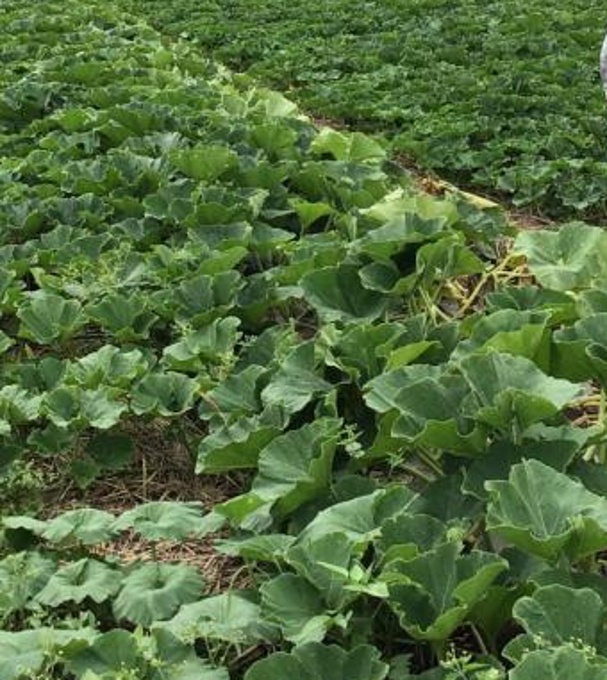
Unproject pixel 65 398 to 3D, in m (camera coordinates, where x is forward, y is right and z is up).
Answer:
(3.39, -0.73, -0.18)

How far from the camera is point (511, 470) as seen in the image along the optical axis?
2.30 m

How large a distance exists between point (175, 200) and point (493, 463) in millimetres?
2978

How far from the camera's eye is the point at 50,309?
13.1 ft

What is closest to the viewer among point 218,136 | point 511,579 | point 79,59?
point 511,579

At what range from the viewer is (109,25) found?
13.7 metres

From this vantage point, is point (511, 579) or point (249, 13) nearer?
point (511, 579)

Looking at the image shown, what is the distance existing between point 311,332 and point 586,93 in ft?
19.8

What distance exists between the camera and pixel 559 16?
13.7 metres

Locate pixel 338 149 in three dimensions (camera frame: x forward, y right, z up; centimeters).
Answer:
(578, 18, 101)

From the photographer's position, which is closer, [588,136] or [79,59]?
[588,136]

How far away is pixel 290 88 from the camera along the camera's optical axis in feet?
35.4

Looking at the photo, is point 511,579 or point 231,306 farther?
point 231,306

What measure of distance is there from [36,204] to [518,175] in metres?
3.10

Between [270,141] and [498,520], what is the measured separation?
13.3 feet

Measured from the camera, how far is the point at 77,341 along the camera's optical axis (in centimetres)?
442

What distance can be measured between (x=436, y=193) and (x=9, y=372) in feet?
10.4

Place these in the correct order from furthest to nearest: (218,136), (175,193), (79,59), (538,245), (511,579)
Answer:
(79,59)
(218,136)
(175,193)
(538,245)
(511,579)

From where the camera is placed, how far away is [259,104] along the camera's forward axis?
308 inches

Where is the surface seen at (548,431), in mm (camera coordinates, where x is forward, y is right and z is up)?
(2603, 585, -216)

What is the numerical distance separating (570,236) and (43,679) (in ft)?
6.92

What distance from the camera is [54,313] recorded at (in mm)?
3993

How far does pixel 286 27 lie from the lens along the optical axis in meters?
14.0
